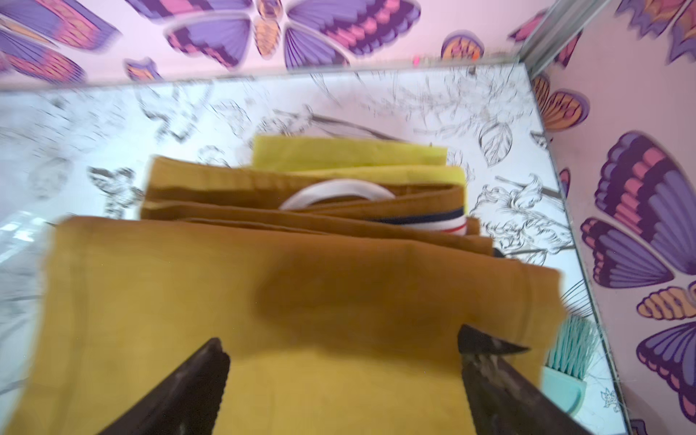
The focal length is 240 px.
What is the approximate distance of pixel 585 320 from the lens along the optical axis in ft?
0.908

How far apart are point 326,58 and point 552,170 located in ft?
1.150

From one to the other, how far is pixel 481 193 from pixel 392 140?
134 millimetres

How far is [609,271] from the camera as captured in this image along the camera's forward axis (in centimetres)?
31.1

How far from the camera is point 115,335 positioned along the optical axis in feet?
0.382

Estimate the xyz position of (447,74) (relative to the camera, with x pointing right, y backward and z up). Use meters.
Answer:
(0.157, -0.362, 0.191)

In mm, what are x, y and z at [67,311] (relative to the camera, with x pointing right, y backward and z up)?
(-128, -113, -43)

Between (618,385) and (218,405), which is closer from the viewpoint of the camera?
(218,405)

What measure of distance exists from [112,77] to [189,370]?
47.2 centimetres

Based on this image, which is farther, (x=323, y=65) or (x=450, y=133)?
(x=323, y=65)

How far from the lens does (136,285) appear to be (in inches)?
4.45

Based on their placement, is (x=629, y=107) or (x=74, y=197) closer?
(x=629, y=107)

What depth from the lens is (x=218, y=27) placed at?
320mm

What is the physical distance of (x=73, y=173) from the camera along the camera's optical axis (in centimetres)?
32.4

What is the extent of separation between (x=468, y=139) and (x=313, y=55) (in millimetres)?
252

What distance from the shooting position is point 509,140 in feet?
1.109

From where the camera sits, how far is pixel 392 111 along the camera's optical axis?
0.348 metres
